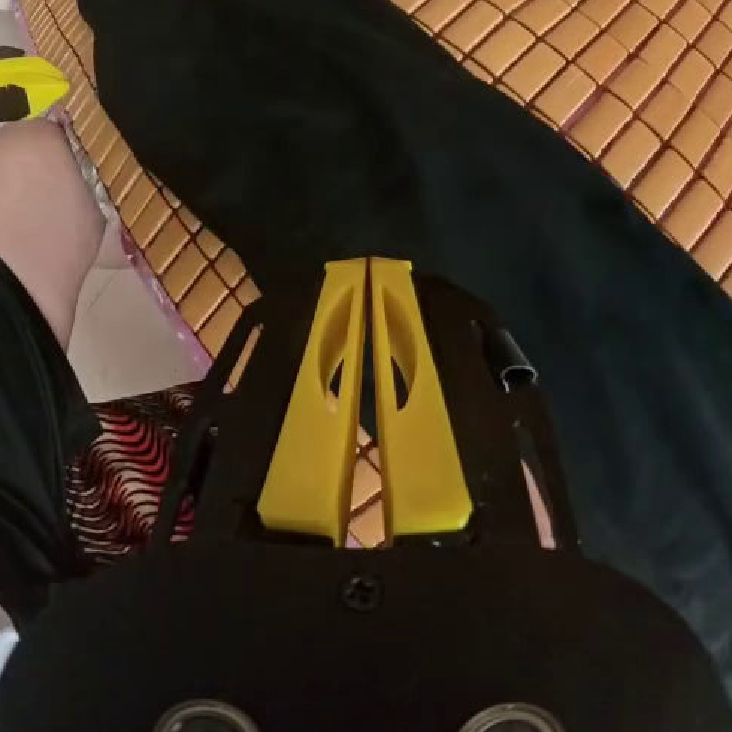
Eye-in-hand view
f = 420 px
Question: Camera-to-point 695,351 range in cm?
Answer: It's 19cm away.

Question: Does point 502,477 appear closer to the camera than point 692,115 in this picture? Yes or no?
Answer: yes

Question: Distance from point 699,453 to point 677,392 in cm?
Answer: About 4cm.

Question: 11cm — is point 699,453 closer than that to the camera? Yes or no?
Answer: no

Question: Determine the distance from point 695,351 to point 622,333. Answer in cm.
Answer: ~5cm

